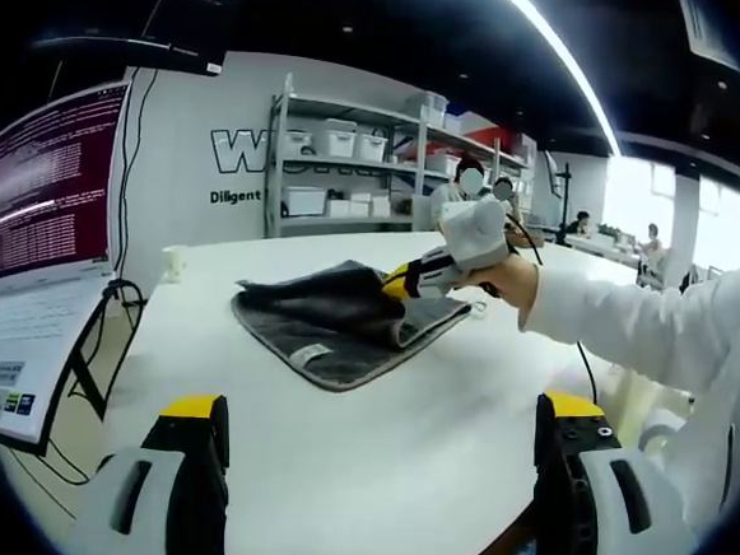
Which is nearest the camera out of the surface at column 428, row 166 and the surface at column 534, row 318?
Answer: the surface at column 534, row 318
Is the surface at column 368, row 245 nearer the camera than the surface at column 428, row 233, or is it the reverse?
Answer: the surface at column 368, row 245
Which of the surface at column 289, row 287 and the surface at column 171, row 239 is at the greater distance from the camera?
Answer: the surface at column 171, row 239
